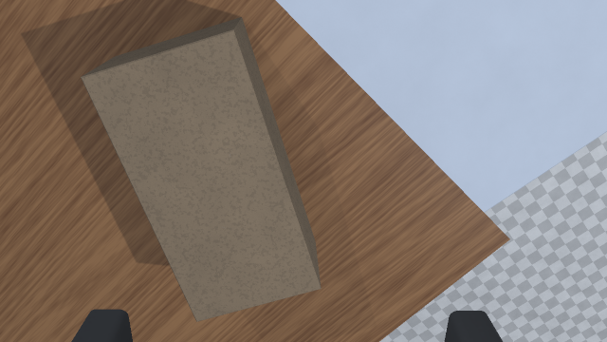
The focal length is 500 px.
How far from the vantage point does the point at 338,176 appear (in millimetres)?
412

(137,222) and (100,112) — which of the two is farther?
(137,222)

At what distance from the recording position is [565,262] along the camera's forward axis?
1.379m

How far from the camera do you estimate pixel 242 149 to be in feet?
1.070

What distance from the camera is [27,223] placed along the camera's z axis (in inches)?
16.44

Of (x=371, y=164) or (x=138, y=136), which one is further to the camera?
(x=371, y=164)

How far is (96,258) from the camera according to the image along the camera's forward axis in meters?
0.433

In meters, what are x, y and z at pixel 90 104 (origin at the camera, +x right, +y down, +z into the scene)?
(-0.161, -0.050, 0.381)

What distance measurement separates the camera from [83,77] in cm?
30.4

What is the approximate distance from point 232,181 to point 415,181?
0.533 ft

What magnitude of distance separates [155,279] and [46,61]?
0.657 feet

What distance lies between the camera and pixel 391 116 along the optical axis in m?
0.394

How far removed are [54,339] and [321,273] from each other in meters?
0.256

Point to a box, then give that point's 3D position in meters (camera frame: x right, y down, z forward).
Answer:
(209,168), at (-0.062, -0.002, 0.330)

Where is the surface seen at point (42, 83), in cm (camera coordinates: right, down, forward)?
(-19.4, -6.5, 37.3)

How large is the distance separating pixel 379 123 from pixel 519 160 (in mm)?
122

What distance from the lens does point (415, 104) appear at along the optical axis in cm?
39.1
